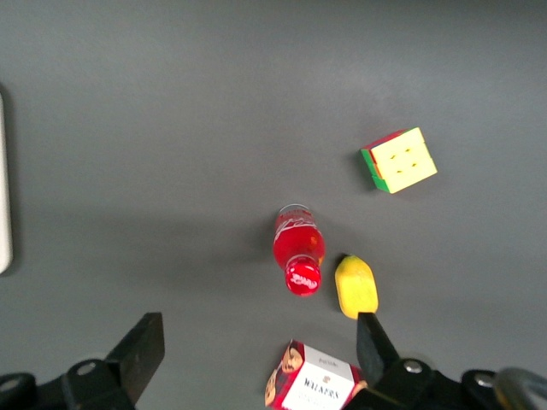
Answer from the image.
is the camera less than 300mm away from the spot at pixel (x=67, y=273) No
Estimate the camera's range to the spot at pixel (x=174, y=70). (in mm) Number only. 398
Estimate how far from the lens the spot at pixel (x=492, y=173) is. (in mm) Number only. 420
